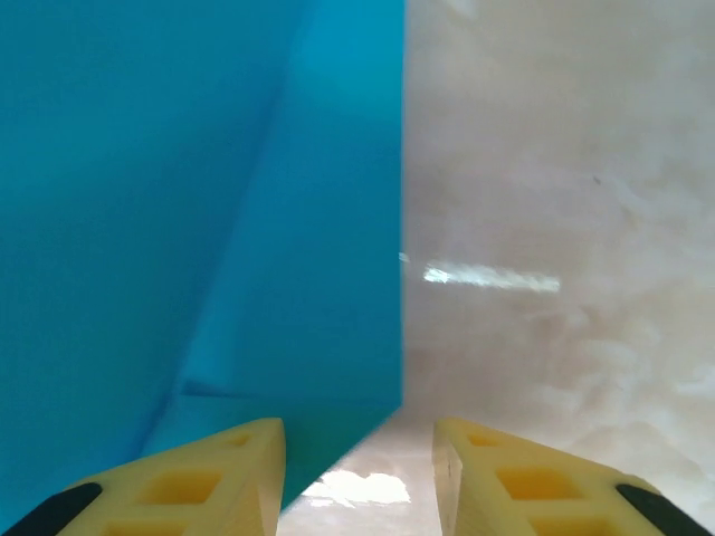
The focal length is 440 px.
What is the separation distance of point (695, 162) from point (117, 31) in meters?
0.14

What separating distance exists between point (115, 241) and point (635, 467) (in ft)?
0.48

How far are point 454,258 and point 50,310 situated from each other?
94 millimetres

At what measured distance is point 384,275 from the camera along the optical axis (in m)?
0.11

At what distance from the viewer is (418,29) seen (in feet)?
0.33

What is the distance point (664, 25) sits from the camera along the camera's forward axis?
0.344 ft

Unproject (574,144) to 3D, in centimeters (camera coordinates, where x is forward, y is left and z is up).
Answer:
(10.7, -5.3, 3.1)

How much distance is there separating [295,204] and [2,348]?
7.3cm

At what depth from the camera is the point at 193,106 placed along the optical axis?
0.10 m

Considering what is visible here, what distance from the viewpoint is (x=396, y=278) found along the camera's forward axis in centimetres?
10.7

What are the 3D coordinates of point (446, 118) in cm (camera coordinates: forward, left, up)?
(10.3, -2.1, 3.6)

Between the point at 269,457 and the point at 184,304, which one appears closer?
the point at 269,457

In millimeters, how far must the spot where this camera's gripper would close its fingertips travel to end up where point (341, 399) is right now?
17

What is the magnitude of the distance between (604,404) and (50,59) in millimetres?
155

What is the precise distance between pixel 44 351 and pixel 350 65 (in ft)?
0.32

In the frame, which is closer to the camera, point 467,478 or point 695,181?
point 467,478

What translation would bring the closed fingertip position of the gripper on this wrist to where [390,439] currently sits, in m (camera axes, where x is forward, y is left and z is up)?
(0.018, -0.008, -0.007)

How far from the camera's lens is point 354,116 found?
0.10 m

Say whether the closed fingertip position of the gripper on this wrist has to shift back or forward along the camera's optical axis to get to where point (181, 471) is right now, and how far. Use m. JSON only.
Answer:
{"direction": "back", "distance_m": 0.023}

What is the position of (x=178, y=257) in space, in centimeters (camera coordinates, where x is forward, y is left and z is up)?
(10.4, 4.3, 0.4)

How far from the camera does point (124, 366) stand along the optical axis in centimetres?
10.5

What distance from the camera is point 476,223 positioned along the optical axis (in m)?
0.11

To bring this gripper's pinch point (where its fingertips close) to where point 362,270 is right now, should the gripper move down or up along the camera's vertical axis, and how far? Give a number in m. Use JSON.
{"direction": "up", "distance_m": 0.036}

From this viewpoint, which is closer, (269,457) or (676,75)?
(269,457)

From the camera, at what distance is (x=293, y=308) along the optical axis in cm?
10.7
